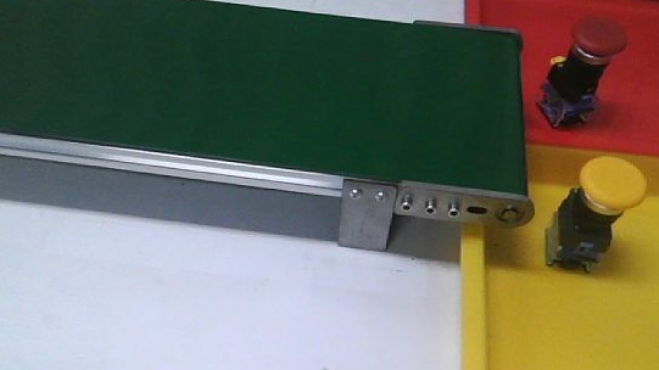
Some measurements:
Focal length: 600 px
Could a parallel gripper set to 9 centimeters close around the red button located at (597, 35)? Yes
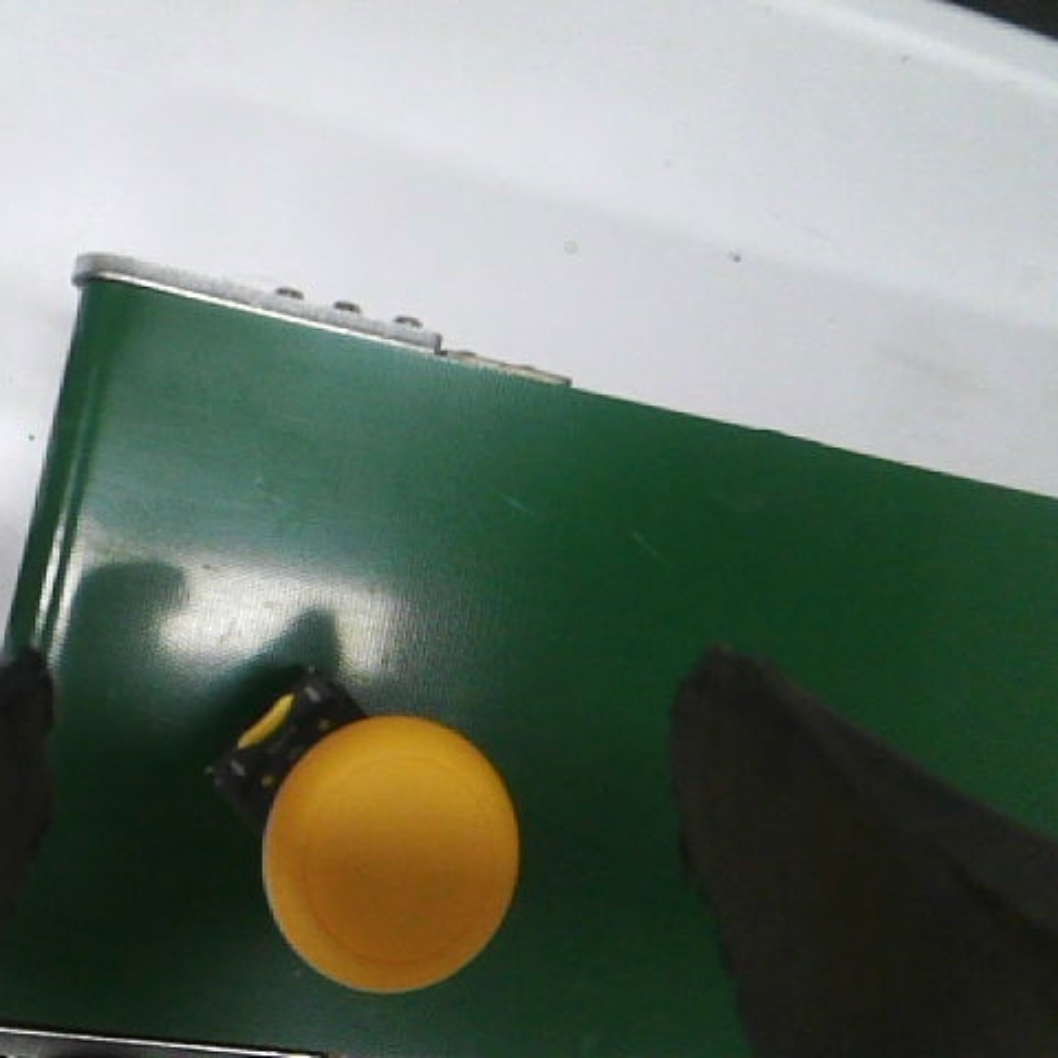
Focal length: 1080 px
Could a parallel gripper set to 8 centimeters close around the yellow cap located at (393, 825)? Yes
